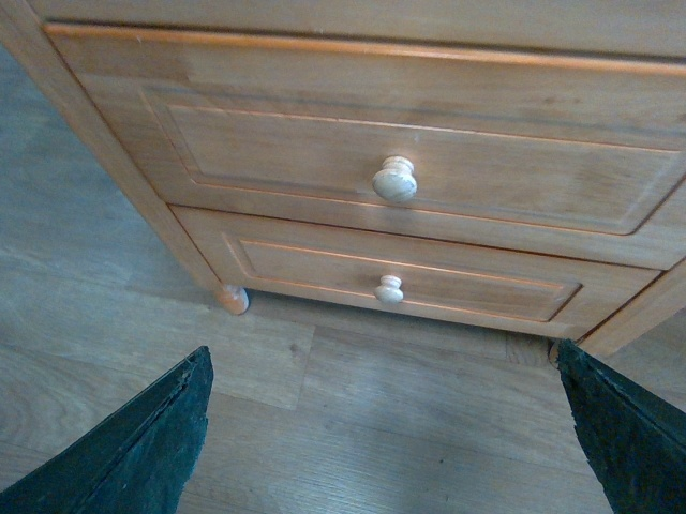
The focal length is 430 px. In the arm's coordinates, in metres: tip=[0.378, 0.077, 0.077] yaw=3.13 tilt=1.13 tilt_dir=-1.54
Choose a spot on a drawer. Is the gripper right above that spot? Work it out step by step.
Drawer: pixel (323, 145)
Spot straight below the gripper: (385, 508)
Gap right in the image: about -0.027 m
Gap up in the image: about 0.157 m
Image right, in the arm's axes = (cos(yaw), sin(yaw)) = (cos(3.13), sin(3.13)) = (-1.000, 0.012)
Image up, in the arm's axes = (-sin(yaw), cos(yaw)) = (-0.012, -1.000)
Move = gap right * image right + gap up * image up = -0.027 * (-1.000, 0.012) + 0.157 * (-0.012, -1.000) = (0.025, -0.157) m
New position = tip + move = (0.378, 0.077) + (0.025, -0.157) = (0.403, -0.080) m
Length of the move = sqrt(0.025^2 + (-0.157)^2) = 0.159 m
Lined up (within 0.02 m)? 0.159 >= 0.02, so no
